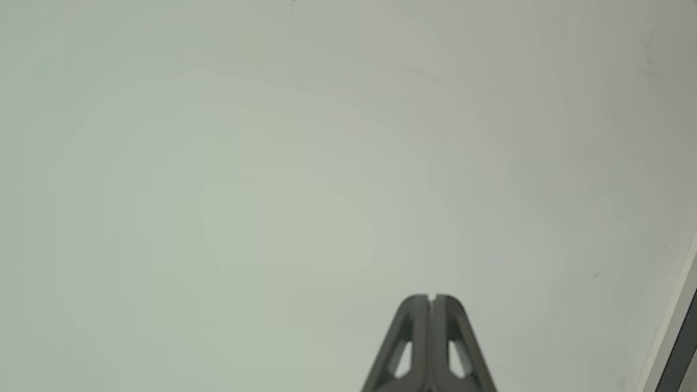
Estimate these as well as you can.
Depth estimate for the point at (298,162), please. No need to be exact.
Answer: Roughly 65 cm
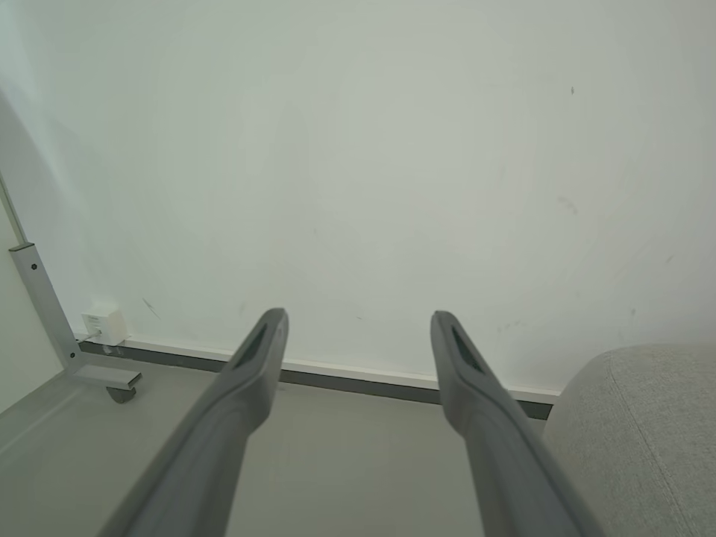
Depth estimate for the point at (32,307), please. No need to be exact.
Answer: Roughly 75 cm
